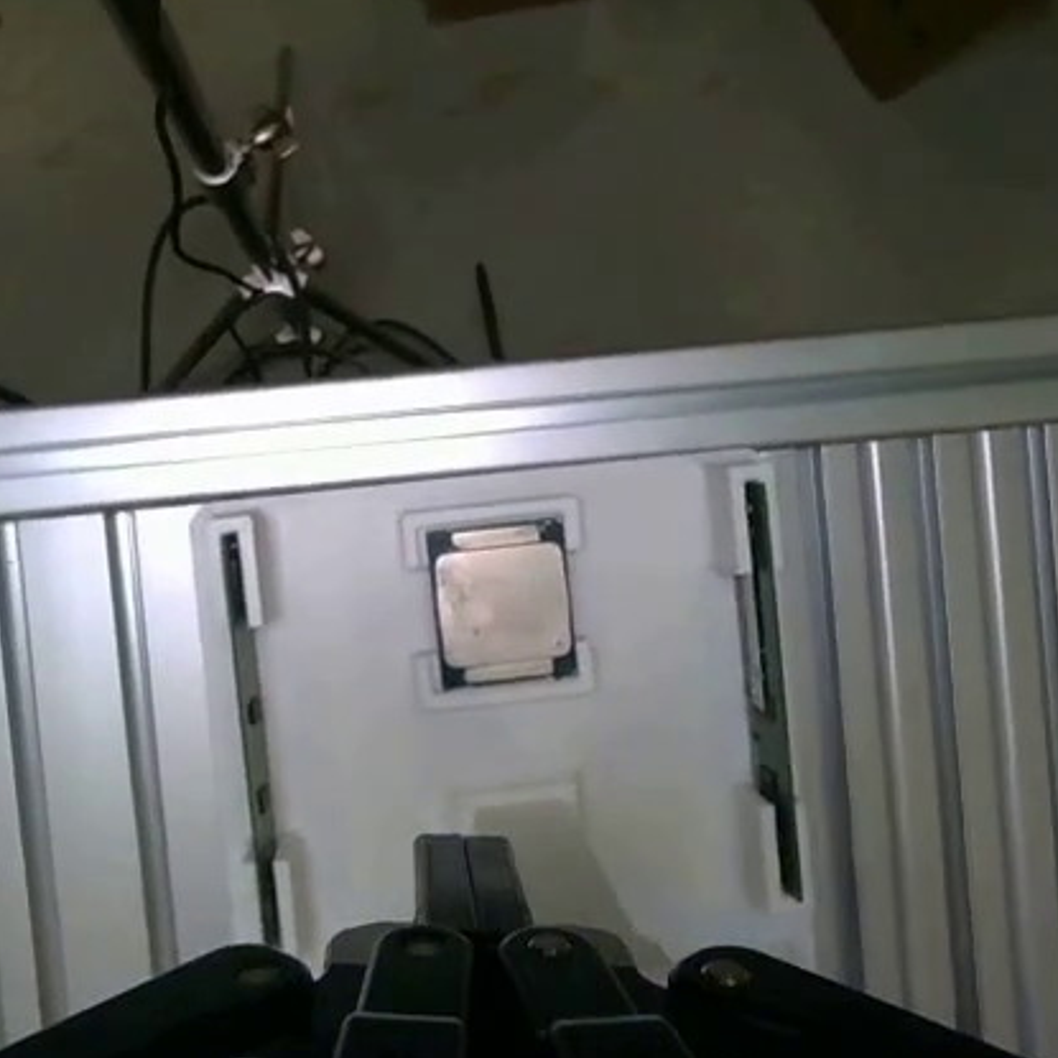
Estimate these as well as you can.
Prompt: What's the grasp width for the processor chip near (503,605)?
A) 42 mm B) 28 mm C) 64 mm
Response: A

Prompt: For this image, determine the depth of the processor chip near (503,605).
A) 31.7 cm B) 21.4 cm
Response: A

